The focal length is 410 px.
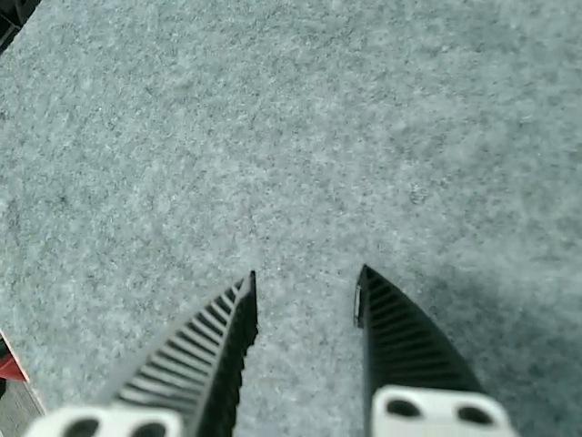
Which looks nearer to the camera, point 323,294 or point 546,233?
point 546,233

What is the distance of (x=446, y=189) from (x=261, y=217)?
80 mm

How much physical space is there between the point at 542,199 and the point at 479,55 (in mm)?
66

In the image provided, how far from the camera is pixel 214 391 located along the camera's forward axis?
8.3 cm

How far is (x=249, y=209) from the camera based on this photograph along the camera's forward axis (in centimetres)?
19.1

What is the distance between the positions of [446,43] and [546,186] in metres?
0.075

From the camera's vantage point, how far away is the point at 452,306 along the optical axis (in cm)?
14.6

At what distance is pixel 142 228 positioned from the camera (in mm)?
212

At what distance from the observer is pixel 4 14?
106.5 cm

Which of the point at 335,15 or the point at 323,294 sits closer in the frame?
the point at 323,294

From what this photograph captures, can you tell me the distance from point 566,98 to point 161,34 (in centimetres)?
21.8

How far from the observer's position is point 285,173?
0.189 metres

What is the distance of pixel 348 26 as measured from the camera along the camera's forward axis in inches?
7.84

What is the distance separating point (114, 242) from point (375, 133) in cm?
14.4

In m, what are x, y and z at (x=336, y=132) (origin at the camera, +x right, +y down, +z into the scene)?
(0.021, -0.039, 0.185)

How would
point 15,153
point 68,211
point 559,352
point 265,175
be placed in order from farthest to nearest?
1. point 15,153
2. point 68,211
3. point 265,175
4. point 559,352

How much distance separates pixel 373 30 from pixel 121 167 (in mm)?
152

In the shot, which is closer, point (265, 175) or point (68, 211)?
point (265, 175)

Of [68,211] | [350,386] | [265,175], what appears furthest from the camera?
[68,211]

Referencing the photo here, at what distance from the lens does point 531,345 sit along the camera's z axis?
0.134 m

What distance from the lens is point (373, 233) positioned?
16.4cm

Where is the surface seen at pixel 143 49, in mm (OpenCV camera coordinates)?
(-91, -105, 256)

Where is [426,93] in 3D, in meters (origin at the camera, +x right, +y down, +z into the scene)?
(0.058, -0.053, 0.174)
